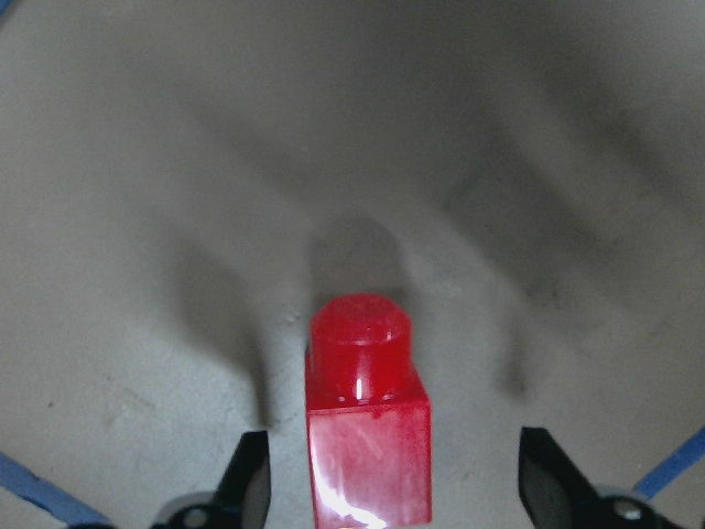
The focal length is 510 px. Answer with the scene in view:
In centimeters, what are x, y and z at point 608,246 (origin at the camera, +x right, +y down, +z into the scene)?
(7.5, -0.5, 15.1)

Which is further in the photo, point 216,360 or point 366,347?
point 216,360

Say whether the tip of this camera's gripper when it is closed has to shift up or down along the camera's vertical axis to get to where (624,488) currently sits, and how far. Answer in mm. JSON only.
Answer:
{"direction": "down", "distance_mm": 21}

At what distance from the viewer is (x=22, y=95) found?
0.403 feet

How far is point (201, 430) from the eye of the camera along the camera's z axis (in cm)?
15.5

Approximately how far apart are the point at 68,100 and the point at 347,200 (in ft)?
0.239

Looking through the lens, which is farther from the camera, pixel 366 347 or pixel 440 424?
pixel 440 424

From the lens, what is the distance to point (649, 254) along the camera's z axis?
154 mm

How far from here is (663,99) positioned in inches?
5.53

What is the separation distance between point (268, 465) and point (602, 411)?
109mm

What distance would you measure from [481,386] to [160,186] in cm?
11.1

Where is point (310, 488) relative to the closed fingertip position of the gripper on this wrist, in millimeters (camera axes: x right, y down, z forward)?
(-26, 15, 5)

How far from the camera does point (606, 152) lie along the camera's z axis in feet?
0.469

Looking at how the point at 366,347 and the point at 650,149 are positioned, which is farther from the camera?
the point at 650,149

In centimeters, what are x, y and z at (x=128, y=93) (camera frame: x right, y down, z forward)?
(-5.5, -4.2, 12.5)

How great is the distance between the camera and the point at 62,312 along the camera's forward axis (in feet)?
0.457

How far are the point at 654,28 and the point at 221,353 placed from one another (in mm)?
148

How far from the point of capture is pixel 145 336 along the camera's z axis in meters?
0.144

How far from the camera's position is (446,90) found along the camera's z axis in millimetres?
133

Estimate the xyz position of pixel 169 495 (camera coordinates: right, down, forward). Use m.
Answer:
(-0.058, 0.072, 0.160)

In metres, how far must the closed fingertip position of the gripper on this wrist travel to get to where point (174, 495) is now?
0.070

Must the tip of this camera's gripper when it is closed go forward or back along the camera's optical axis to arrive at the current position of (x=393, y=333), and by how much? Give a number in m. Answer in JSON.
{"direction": "back", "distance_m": 0.034}

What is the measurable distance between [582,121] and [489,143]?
2.6cm

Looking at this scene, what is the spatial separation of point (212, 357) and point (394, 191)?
71mm

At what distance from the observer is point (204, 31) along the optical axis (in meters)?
0.123
